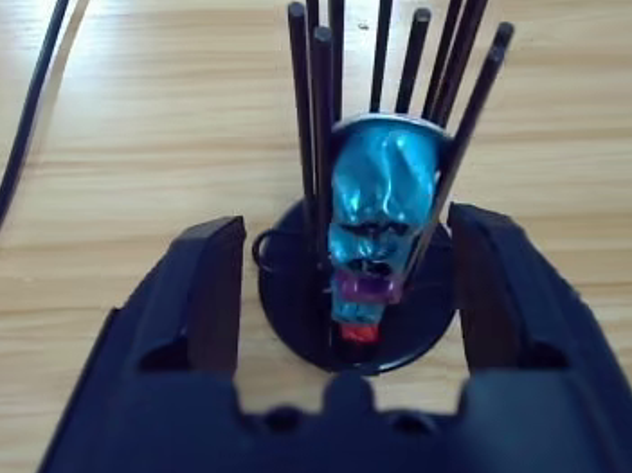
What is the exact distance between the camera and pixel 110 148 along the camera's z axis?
1.083 feet

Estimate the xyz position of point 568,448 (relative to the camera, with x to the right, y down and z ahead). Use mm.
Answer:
(28, 23, 57)

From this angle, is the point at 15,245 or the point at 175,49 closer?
the point at 15,245

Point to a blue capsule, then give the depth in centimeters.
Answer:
(377, 196), 13.3 centimeters

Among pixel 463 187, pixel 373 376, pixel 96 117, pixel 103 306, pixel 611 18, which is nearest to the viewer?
pixel 373 376

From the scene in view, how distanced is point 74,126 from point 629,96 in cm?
35.3

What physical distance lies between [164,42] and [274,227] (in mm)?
159

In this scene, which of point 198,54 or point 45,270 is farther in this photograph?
point 198,54

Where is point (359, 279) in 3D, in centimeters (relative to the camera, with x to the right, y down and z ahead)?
(1.5, 1.5, 17.9)

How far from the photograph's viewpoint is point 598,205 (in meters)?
0.310

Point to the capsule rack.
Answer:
(366, 313)

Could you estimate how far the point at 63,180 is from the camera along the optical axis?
321 millimetres

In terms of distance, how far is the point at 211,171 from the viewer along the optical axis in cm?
32.3

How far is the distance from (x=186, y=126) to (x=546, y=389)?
1.002 ft

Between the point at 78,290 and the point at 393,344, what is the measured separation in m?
0.171

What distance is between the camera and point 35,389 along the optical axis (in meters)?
0.273

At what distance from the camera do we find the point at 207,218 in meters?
0.311

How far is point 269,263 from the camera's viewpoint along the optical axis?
28.9 cm

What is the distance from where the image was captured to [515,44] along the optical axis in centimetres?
35.8
